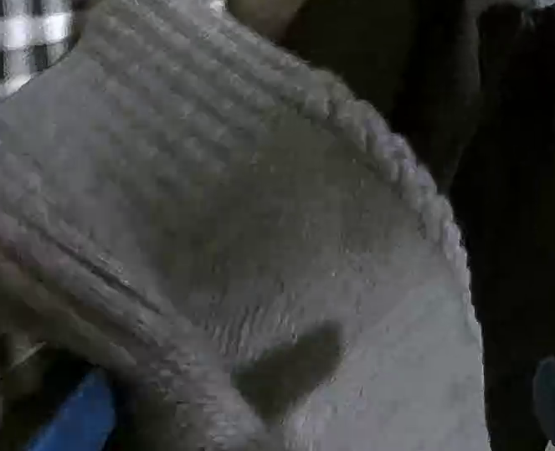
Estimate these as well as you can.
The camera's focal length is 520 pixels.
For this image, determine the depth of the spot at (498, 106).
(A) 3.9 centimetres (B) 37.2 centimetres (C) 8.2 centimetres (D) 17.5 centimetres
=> B
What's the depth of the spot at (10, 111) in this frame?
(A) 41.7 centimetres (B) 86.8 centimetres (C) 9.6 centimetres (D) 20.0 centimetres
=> C
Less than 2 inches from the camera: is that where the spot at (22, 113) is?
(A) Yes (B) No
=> B
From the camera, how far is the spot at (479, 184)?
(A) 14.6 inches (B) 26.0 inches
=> A
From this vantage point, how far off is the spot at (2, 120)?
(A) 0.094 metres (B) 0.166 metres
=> A
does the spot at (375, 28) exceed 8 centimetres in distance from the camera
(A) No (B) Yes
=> B
